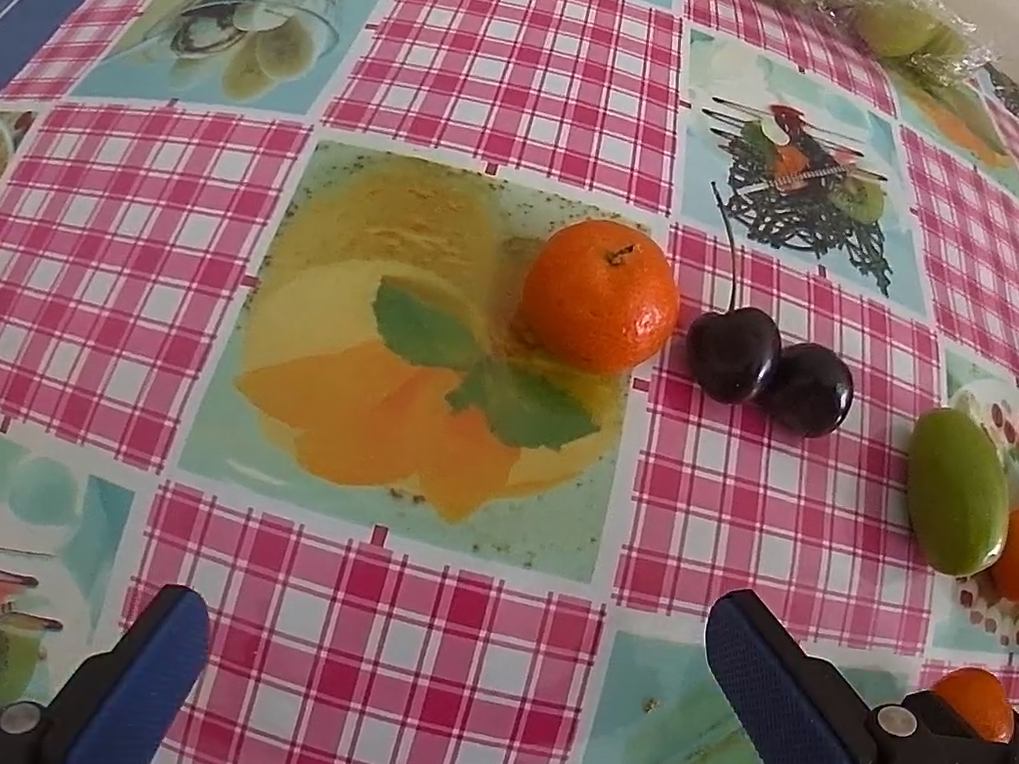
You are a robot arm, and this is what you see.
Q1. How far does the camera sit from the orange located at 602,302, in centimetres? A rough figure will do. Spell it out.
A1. fourteen centimetres

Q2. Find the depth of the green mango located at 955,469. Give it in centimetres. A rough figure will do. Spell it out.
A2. thirteen centimetres

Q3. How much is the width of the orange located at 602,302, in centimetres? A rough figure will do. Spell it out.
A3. four centimetres

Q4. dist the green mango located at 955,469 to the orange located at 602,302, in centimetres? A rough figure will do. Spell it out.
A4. thirteen centimetres

